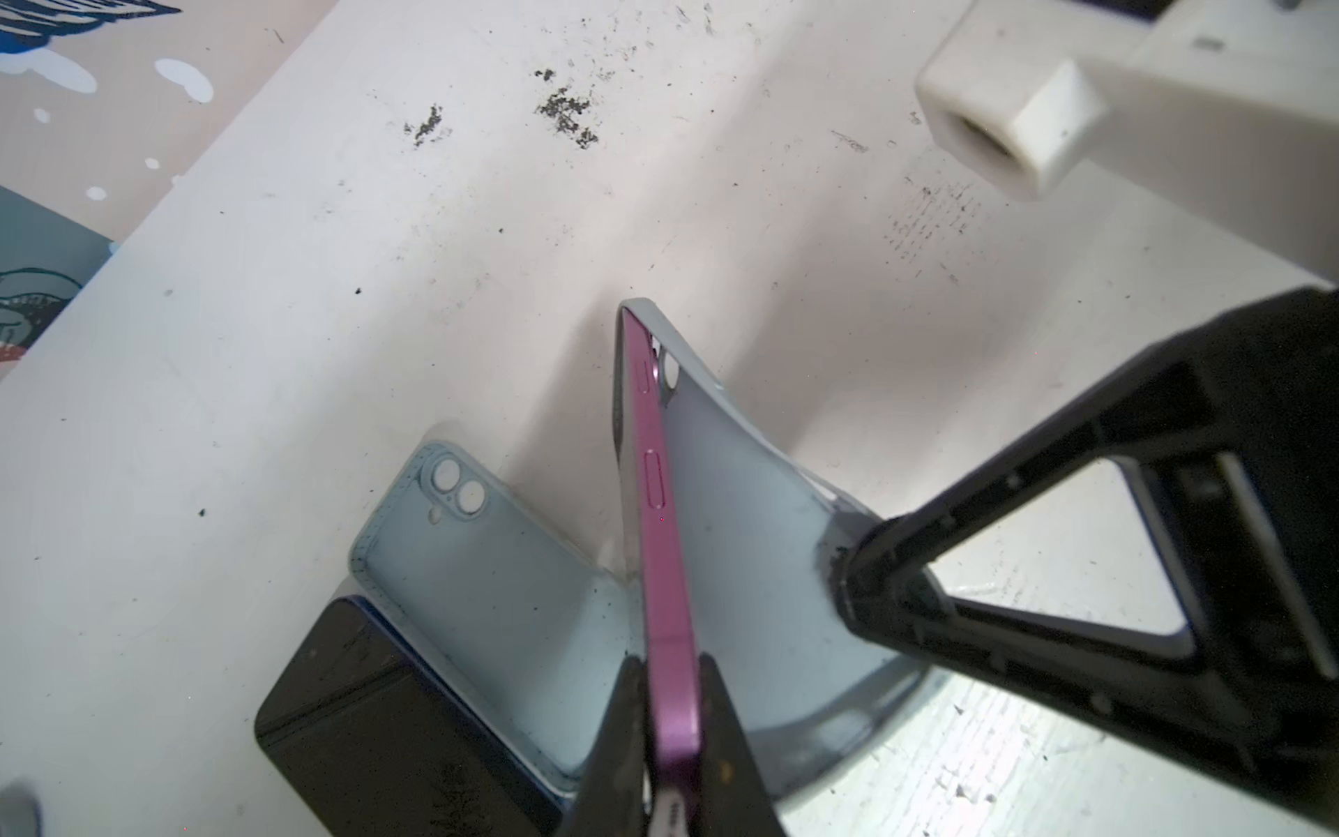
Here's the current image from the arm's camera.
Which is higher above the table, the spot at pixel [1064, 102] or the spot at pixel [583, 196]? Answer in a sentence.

Of the spot at pixel [1064, 102] and the spot at pixel [583, 196], the spot at pixel [1064, 102] is higher.

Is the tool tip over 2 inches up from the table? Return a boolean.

true

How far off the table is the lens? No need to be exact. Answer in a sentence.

The camera is 8 inches above the table.

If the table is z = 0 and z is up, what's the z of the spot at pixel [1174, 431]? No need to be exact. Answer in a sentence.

Relative to the table, the height of the spot at pixel [1174, 431] is 5 inches.

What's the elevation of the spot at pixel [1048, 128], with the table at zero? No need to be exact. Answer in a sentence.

Measured up from the table, the spot at pixel [1048, 128] is at 5 inches.

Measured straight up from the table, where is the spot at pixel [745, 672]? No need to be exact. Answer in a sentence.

Relative to the table, the height of the spot at pixel [745, 672] is 4 inches.

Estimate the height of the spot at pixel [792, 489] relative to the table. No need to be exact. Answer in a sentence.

The spot at pixel [792, 489] is 3 inches above the table.

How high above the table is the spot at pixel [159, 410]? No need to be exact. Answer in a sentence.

Relative to the table, the height of the spot at pixel [159, 410] is 0 inches.

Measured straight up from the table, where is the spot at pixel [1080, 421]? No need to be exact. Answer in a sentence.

The spot at pixel [1080, 421] is 5 inches above the table.

